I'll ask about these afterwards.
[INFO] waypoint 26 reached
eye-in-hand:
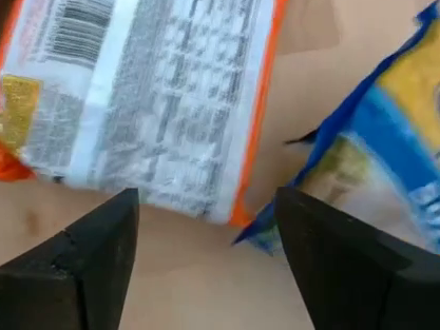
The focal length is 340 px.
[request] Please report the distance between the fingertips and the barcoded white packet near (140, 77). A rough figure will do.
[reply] about 2 inches
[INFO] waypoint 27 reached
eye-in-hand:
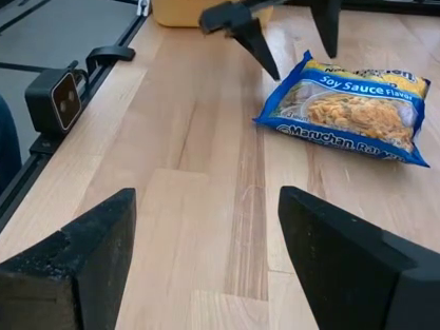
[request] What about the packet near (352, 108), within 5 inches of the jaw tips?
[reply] no
